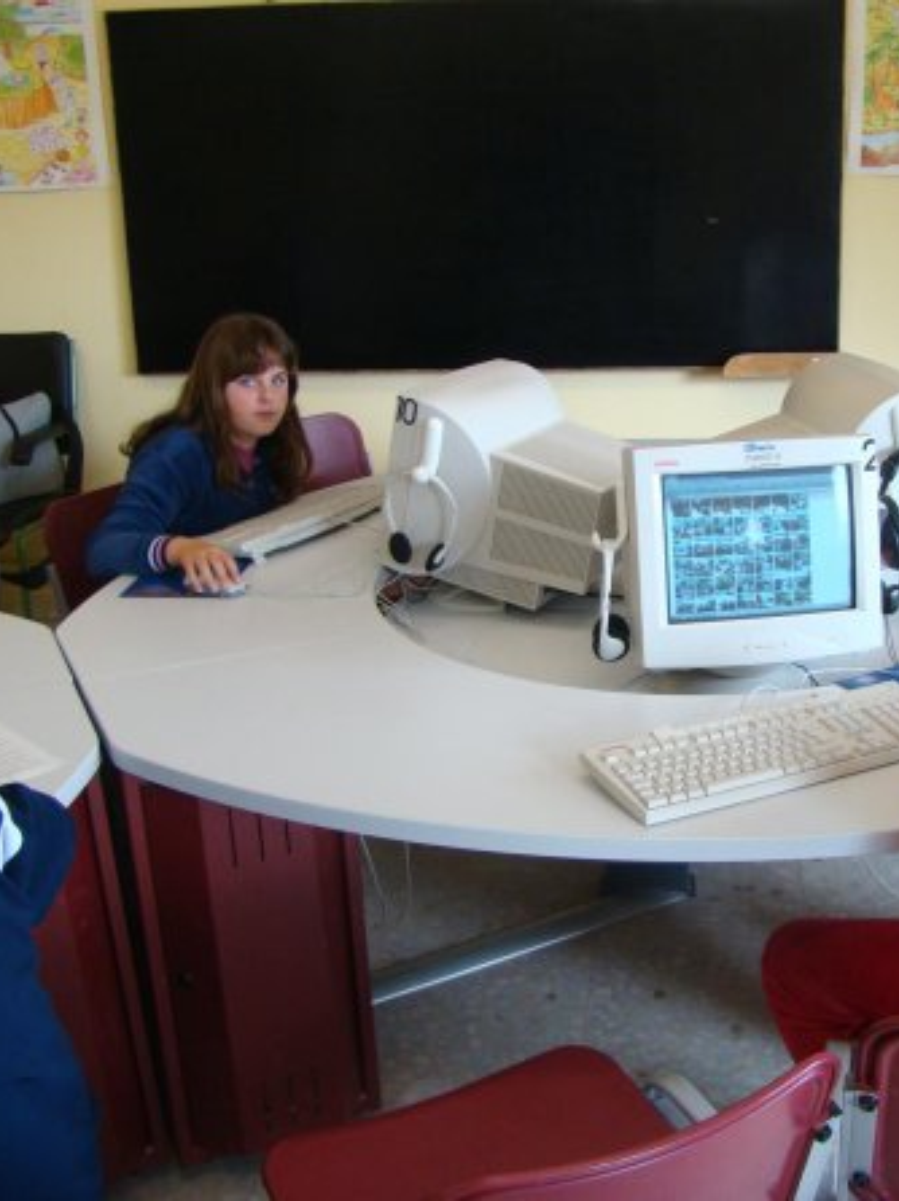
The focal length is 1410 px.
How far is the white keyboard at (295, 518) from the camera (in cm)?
252.0
